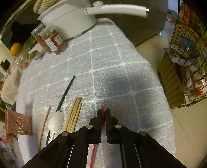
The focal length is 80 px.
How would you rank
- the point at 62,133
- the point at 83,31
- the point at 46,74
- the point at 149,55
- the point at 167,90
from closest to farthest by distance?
the point at 62,133, the point at 46,74, the point at 83,31, the point at 167,90, the point at 149,55

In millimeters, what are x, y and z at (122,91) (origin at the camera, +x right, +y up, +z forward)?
(33, -2, 144)

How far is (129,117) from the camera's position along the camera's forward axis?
12.5 cm

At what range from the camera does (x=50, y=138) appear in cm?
13.4

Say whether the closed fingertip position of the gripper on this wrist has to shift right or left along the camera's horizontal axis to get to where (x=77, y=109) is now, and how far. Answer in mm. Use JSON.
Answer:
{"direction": "left", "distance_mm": 54}

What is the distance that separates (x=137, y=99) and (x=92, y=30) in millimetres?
300

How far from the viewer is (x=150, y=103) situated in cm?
12.3

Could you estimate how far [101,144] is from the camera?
11.6 centimetres

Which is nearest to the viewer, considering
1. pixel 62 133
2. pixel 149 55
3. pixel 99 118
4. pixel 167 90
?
pixel 62 133

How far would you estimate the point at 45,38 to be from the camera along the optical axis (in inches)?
6.28

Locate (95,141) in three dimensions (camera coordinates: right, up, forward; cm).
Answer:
(-0.8, -5.0, 6.7)

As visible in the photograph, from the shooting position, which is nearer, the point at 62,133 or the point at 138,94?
the point at 62,133

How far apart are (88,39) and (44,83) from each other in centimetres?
20.5

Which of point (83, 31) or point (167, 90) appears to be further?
point (167, 90)

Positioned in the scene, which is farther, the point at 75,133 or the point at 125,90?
the point at 125,90

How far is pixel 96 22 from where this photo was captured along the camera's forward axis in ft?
0.893

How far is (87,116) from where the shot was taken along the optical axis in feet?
0.463

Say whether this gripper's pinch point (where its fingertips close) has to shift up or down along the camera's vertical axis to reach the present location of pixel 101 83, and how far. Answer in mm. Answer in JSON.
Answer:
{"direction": "up", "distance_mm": 52}

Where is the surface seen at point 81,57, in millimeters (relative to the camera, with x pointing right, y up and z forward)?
(-64, 92, 200)

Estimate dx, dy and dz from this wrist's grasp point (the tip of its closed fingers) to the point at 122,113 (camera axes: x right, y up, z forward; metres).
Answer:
(0.030, -0.002, 0.000)

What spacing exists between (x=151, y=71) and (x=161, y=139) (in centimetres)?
14.0

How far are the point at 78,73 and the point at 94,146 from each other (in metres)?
0.159

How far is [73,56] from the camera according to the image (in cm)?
21.1

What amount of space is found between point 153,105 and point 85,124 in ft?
0.423

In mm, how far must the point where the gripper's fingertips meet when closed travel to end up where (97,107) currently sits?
20

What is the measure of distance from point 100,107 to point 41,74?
10.04 inches

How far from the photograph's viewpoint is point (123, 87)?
0.480ft
